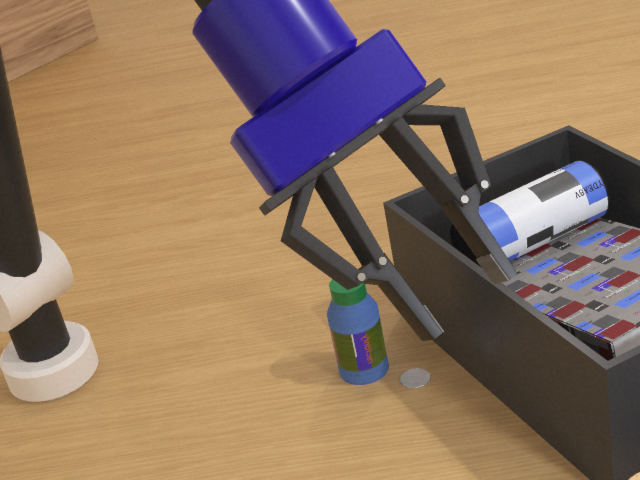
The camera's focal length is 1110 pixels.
* **the book at [587, 284] range from camera:** 873 mm
* **measured depth of the coin at [415, 378]:** 947 mm
* **the surface at [634, 422] or the bottle at [357, 335] farther away:** The bottle at [357, 335]
* **range to the surface at [19, 249]:** 946 mm
* **camera-to-can at [542, 210] distance:** 933 mm
* **lens-to-surface at [437, 255] distance:** 910 mm
